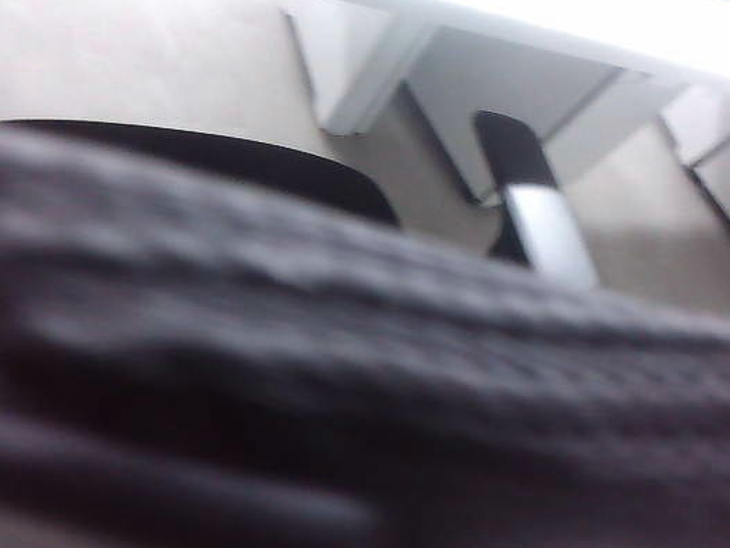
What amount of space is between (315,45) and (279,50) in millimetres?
89

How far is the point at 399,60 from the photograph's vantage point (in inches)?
53.26

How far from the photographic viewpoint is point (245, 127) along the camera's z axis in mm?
1356

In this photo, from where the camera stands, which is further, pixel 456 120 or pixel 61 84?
pixel 456 120

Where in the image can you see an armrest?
(531, 195)

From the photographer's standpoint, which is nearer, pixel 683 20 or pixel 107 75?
pixel 683 20

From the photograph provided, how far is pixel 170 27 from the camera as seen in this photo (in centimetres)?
139.2

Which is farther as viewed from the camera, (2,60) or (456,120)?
(456,120)

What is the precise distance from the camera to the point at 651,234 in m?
1.975

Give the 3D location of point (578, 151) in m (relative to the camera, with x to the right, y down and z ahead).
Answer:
(0.521, -0.299, 1.526)

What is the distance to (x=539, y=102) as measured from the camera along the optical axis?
1.370 m

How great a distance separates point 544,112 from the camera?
1.369 metres

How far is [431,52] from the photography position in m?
1.583

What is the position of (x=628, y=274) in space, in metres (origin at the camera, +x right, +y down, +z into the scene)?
(0.768, 0.000, 1.816)

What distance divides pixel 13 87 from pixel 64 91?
83 millimetres

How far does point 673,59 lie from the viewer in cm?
66.3

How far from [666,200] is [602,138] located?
772mm

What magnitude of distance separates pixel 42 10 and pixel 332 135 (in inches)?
24.31
